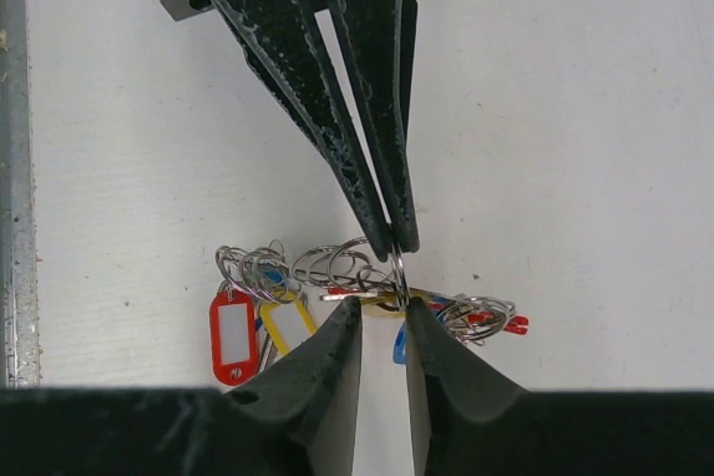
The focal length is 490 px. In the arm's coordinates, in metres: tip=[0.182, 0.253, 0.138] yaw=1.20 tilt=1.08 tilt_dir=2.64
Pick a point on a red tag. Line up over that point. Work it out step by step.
Red tag: at (232, 315)
Going straight down, the gripper lands at: (334, 321)
Offset right in the picture ≈ -0.055 m
Offset up in the picture ≈ 0.002 m
Picture right, in the arm's axes = (cos(yaw), sin(yaw)) = (cos(1.20), sin(1.20)) = (0.362, 0.932)
Picture up, in the arm's axes = (-sin(yaw), cos(yaw)) = (-0.932, 0.362)
Move = offset right × picture right + offset up × picture up = -0.055 × (0.362, 0.932) + 0.002 × (-0.932, 0.362) = (-0.022, -0.051) m
New position = tip + move = (0.182, 0.253) + (-0.022, -0.051) = (0.160, 0.202) m
Length of the move = √((-0.022)² + (-0.051)²) = 0.056 m
Lined up already (within 0.02 m)? 0.056 ≥ 0.02, so no
